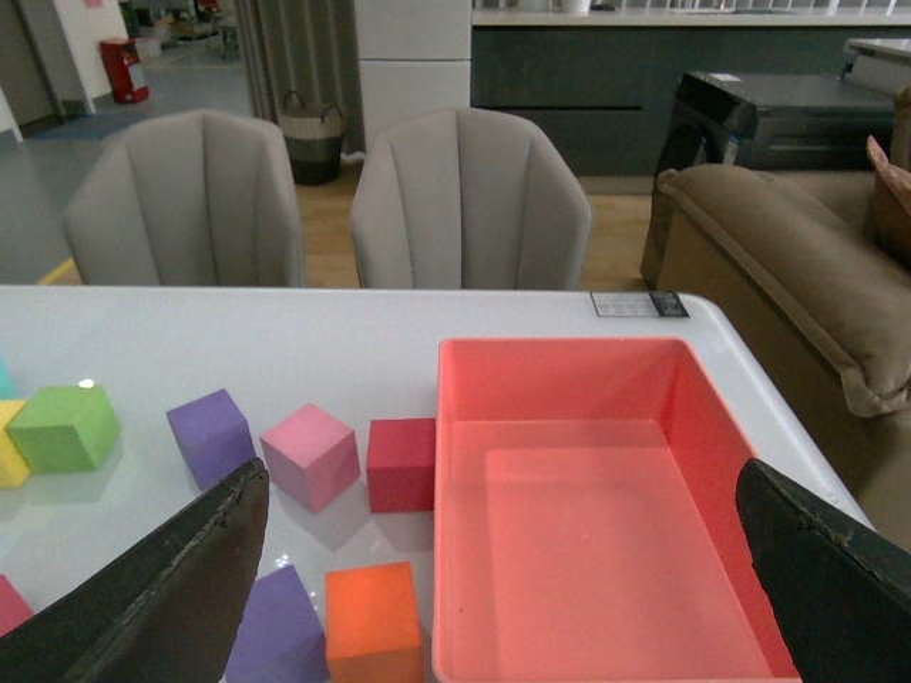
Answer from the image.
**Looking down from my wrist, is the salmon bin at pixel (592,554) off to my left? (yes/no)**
No

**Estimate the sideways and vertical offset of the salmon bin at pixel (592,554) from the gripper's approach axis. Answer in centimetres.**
11.0 cm right, then 33.0 cm down

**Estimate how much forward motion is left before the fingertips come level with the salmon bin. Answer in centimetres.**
25.9 cm

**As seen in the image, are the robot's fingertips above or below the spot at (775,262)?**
Below

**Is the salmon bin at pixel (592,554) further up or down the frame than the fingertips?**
Down

